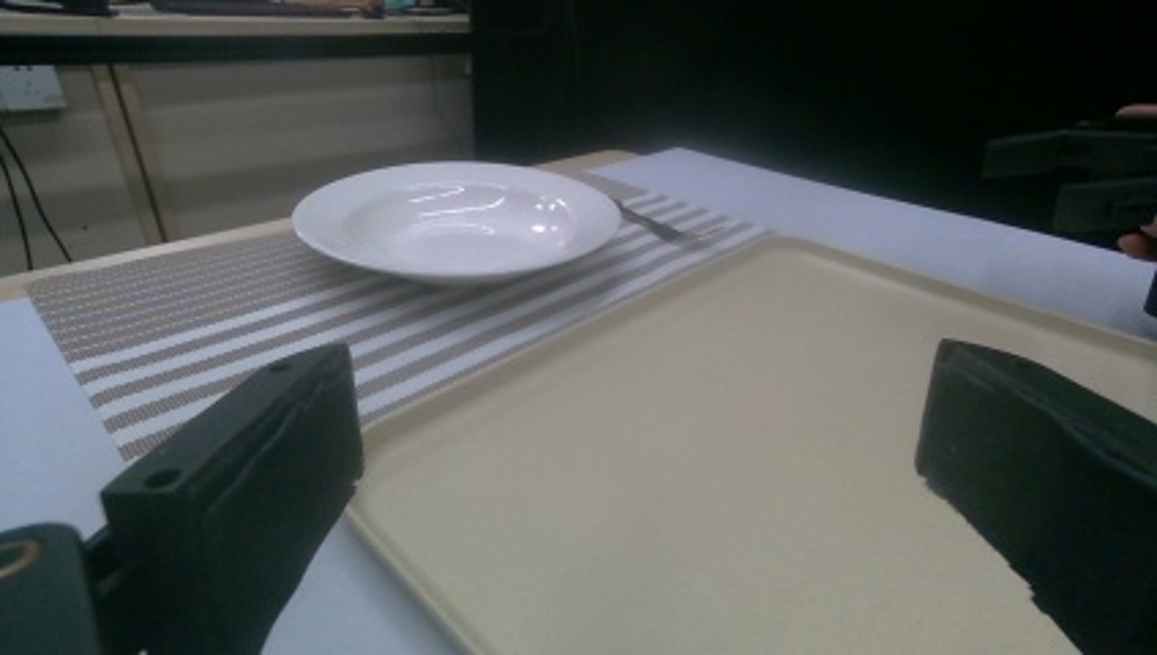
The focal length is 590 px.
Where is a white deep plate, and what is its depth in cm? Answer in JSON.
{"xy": [459, 216], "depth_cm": 45.5}
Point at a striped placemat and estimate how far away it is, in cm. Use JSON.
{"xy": [162, 309], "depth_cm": 32.9}
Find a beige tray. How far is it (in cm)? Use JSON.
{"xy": [710, 451], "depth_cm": 25.1}
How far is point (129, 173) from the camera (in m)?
1.267
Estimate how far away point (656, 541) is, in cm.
20.8
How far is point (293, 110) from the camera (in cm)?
147.4
